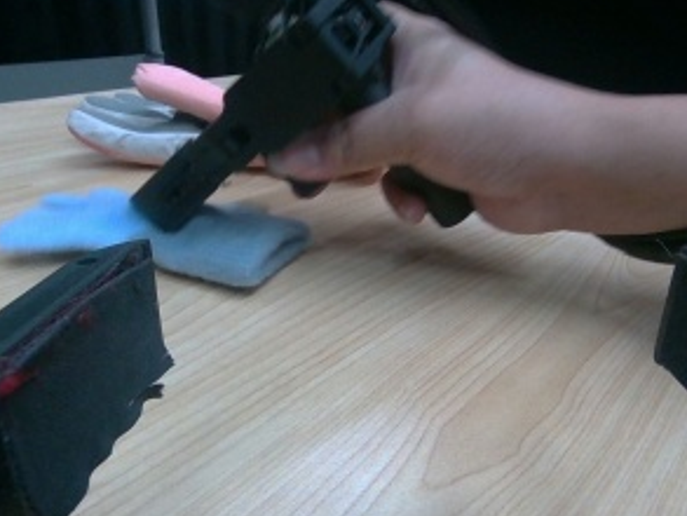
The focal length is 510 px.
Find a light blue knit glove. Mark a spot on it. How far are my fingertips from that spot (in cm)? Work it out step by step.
Where the fingertips would meet: at (404, 278), depth ≈ 11.4 cm
Light blue knit glove: at (237, 242), depth ≈ 23.4 cm
Forward = object depth − fingertip depth = 23.4 − 11.4 = 12.0 cm
Right of the fingertips ≈ -6.6 cm
Down from the fingertips ≈ -0.8 cm
Total distance = √(forward² + right² + down²) = √(12.0² + (-6.6)² + (-0.8)²) = 13.7 cm
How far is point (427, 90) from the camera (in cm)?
19.3
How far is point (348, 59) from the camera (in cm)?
17.7
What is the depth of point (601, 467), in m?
0.16
